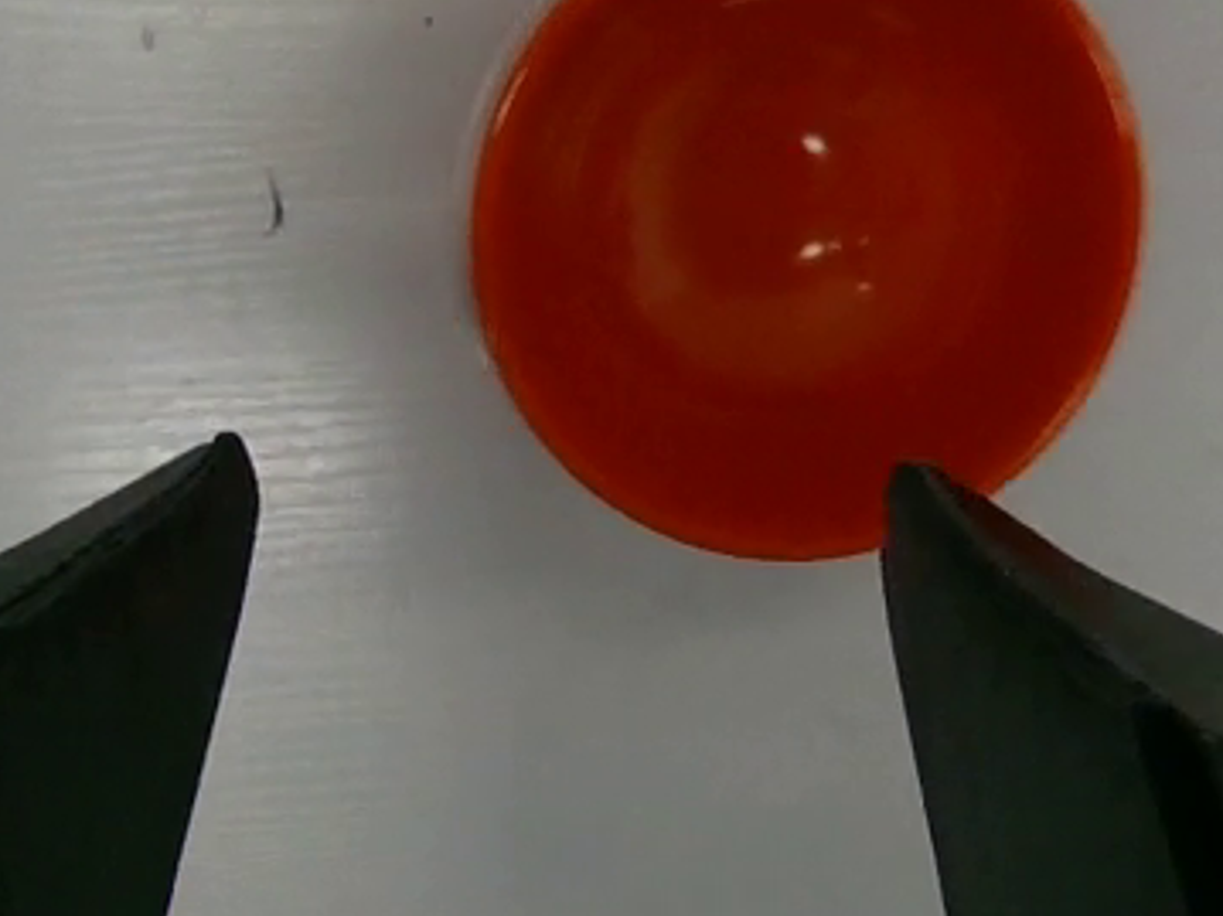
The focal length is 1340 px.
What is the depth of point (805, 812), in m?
0.315
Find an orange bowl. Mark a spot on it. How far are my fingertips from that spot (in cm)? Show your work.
Where the fingertips would meet: at (565, 484), depth ≈ 14.9 cm
Orange bowl: at (809, 188), depth ≈ 24.9 cm
Forward = object depth − fingertip depth = 24.9 − 14.9 = 10.0 cm
Right of the fingertips ≈ 4.1 cm
Down from the fingertips ≈ -4.3 cm
Straight-line distance = √(forward² + right² + down²) = √(10.0² + 4.1² + (-4.3)²) = 11.6 cm
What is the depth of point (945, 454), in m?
0.237
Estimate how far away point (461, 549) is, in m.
0.287
